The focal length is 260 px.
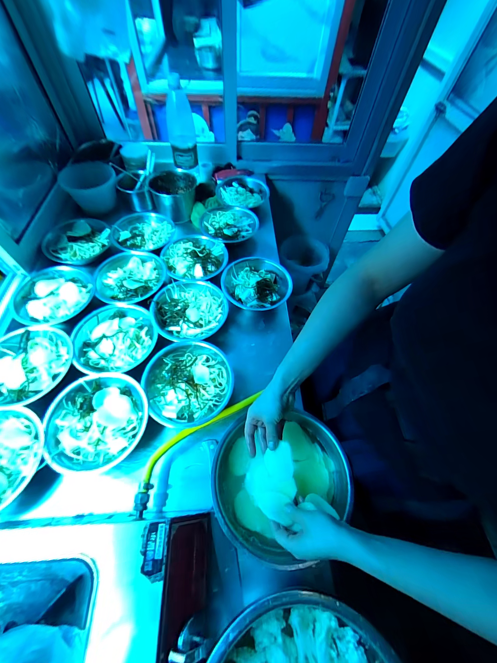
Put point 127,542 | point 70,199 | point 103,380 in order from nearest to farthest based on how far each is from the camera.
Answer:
point 127,542
point 103,380
point 70,199

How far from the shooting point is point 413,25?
0.72 metres

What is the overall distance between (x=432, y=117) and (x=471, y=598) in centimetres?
210.9

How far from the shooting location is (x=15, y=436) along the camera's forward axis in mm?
474

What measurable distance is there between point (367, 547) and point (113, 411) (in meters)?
0.47

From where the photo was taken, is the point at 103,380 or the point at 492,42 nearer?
the point at 103,380

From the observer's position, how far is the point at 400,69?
2.668 ft

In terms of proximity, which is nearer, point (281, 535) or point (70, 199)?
point (281, 535)

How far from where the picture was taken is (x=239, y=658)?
1.091 ft

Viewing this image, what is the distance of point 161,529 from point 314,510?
0.719 feet

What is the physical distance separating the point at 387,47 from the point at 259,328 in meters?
0.95

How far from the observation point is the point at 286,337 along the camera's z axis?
2.166 ft

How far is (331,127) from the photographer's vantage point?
2087 millimetres

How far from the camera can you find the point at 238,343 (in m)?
0.66

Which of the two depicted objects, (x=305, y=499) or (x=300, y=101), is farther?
(x=300, y=101)

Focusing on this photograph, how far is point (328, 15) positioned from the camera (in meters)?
1.23

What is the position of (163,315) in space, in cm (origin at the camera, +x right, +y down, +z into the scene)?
(-21.2, -4.0, 64.4)

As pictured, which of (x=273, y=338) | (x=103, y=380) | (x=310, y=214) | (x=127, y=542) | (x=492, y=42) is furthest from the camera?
(x=492, y=42)

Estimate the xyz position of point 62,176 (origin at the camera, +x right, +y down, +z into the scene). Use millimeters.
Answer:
(-600, -500, 829)

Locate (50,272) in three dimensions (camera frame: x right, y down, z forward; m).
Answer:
(-0.527, -0.156, 0.684)

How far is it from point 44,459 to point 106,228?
0.63m

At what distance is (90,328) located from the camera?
61.5 cm

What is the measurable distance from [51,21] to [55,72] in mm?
114
